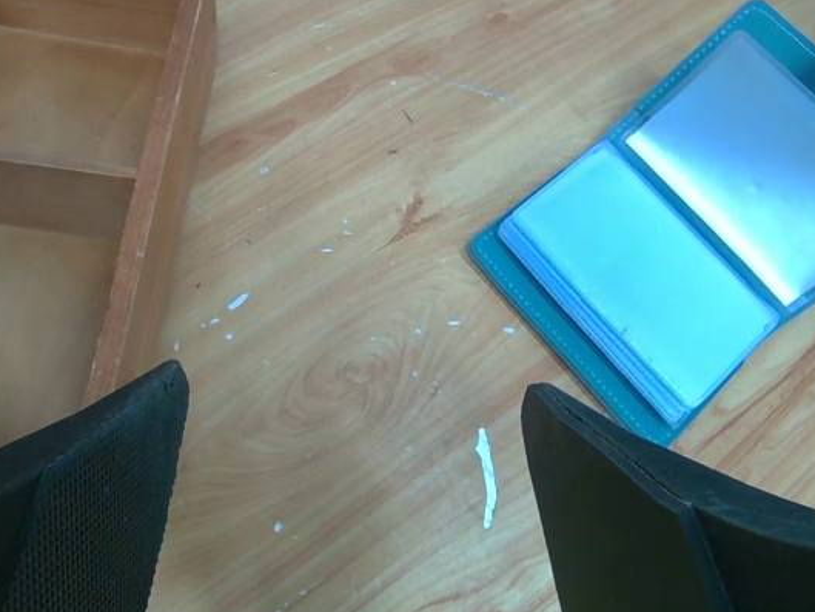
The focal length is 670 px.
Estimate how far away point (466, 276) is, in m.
0.254
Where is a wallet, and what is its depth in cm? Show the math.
Location: (761, 179)
Endpoints: (640, 103), (812, 303)
Size in the image = √((812 - 640)² + (303 - 103)²) = 264 px
True size ≈ 10.1 cm
Depth = focal length × true size / size in the image = 670 × 10.1 / 264 = 25.6 cm
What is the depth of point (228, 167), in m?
0.254
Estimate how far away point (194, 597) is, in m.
0.205
